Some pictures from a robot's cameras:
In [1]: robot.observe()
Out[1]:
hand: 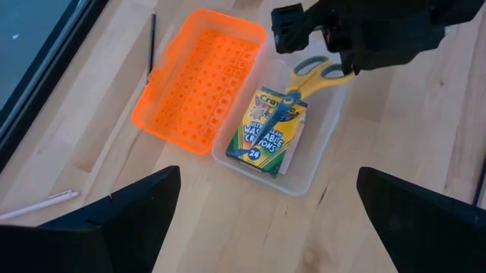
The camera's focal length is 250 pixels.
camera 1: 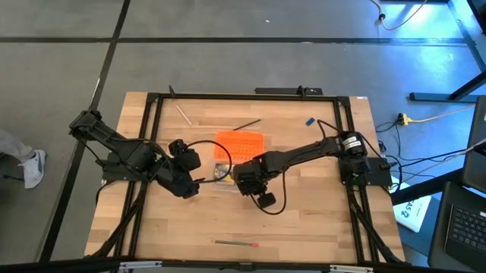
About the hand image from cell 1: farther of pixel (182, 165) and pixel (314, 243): pixel (182, 165)
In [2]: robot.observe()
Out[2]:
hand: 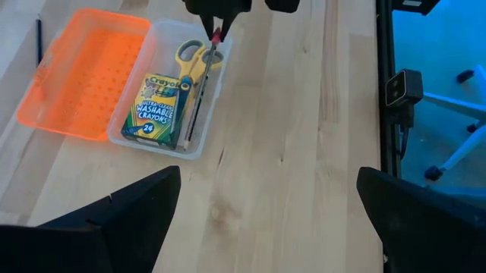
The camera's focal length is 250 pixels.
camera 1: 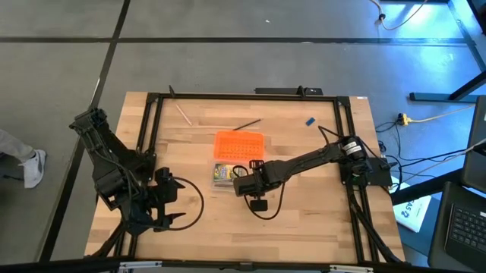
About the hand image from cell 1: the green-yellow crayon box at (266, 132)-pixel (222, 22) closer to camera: the green-yellow crayon box at (266, 132)
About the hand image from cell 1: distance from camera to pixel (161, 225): 9.4 centimeters
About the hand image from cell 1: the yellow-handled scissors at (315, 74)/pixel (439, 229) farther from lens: the yellow-handled scissors at (315, 74)
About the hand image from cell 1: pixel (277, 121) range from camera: 31.9 centimeters
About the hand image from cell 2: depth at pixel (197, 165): 35.6 centimeters
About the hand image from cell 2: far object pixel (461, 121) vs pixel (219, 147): pixel (461, 121)
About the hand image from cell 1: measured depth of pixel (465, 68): 34.9 centimeters
